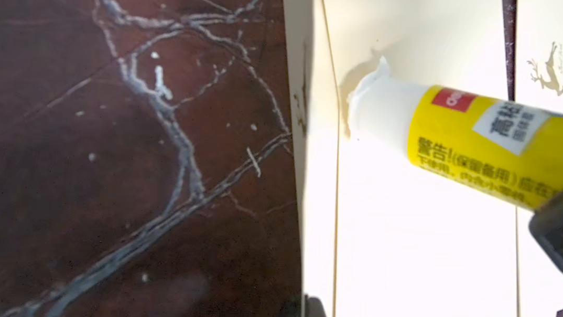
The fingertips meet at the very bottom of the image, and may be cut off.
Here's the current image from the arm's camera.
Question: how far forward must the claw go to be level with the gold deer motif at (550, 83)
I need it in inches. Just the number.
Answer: 4.0

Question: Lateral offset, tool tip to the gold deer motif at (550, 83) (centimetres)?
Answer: 12.7 to the right

